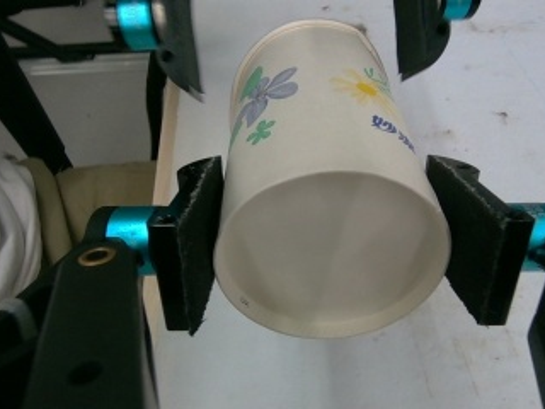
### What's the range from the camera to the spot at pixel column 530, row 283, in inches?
Roughly 8.1 in.

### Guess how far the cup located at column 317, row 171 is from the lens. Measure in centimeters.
Roughly 7.1 cm.

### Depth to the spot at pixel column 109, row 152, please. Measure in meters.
Roughly 1.104 m.

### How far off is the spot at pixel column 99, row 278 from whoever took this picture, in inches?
Roughly 2.5 in.

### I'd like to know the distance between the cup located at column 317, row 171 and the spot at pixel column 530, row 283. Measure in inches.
Roughly 7.9 in.

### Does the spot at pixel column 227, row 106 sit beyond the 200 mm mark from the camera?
Yes.

